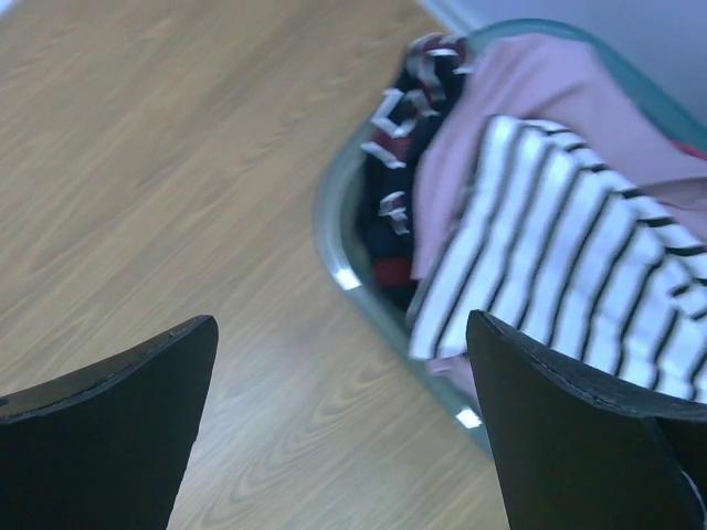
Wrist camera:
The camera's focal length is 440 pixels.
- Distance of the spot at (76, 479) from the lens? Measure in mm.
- 76 mm
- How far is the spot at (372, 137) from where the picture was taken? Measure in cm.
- 30.2 cm
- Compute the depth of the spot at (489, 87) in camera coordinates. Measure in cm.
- 27.7 cm
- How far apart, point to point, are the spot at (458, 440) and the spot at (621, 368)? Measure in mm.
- 158 mm
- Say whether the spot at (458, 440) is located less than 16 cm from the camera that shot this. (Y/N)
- N
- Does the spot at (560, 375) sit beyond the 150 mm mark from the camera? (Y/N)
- N
